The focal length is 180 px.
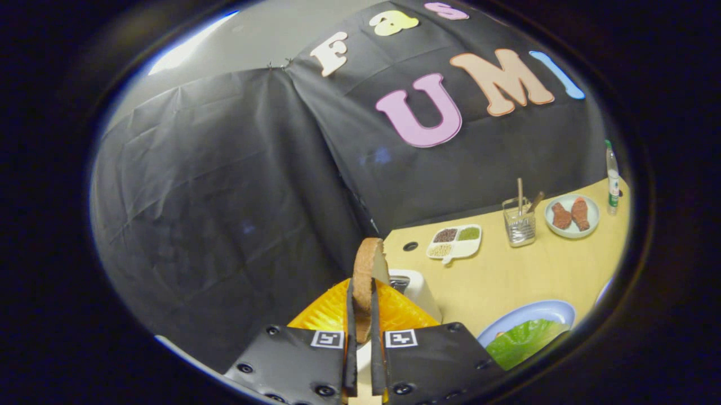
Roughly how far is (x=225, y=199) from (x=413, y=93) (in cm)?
87.0

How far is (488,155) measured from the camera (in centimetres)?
56.6

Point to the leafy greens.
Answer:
(524,340)

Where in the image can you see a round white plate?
(572,216)

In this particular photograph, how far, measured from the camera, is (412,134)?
69.5 centimetres

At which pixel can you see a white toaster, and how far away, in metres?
[415, 289], 0.216 metres

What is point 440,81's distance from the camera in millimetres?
502

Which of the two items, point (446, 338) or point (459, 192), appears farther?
point (459, 192)

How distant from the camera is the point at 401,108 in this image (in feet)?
2.149

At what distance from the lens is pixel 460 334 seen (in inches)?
2.21

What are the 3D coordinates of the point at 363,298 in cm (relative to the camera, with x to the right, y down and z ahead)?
(-0.2, 6.9, 11.2)

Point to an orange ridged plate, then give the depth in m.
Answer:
(332, 312), 0.090 m

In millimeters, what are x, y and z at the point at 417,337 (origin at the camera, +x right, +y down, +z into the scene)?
(23, 64, 60)

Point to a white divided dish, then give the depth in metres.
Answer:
[455, 242], 0.500 metres

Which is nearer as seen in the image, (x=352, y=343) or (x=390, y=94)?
(x=352, y=343)

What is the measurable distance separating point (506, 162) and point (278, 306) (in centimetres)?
109.0

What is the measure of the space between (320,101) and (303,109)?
10.1 centimetres

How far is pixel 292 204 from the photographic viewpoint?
720 millimetres

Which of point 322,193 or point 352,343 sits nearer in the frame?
point 352,343

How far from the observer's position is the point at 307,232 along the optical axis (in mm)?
740

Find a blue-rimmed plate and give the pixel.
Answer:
(555, 308)

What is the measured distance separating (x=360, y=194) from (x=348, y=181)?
96 millimetres

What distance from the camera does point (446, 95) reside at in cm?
52.9
